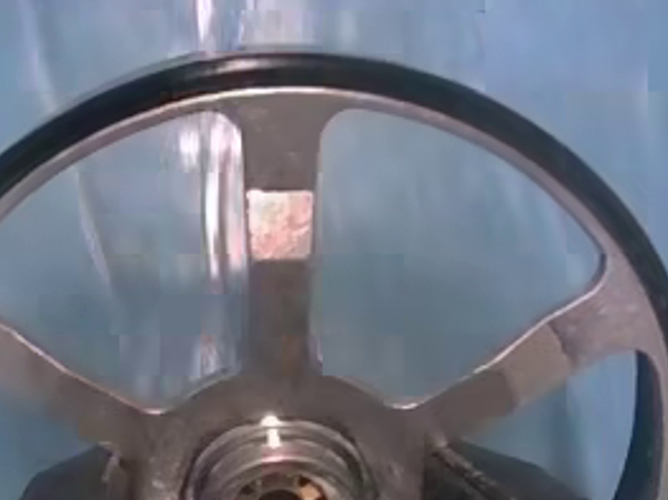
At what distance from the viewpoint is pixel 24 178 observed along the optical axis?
0.095 meters

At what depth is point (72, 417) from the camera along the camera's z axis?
10.1cm

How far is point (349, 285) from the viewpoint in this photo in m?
0.139

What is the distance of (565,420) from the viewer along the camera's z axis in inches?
5.68

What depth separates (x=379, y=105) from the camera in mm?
97

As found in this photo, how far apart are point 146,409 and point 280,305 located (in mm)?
17

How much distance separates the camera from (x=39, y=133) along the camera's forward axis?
0.095 meters

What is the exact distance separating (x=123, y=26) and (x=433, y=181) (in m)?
0.050

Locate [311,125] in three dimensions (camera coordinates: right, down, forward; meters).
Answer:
(-0.002, -0.011, 0.096)

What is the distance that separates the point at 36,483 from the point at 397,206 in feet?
0.244

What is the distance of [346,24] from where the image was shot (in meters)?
0.152

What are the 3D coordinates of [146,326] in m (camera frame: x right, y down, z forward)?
(-0.025, 0.010, 0.136)

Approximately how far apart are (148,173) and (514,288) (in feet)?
0.174

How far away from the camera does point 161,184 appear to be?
14.4cm

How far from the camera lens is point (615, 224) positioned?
0.367 feet

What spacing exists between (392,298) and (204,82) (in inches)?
2.09

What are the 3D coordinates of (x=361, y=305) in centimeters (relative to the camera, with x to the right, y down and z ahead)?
(0.4, 0.8, 13.8)
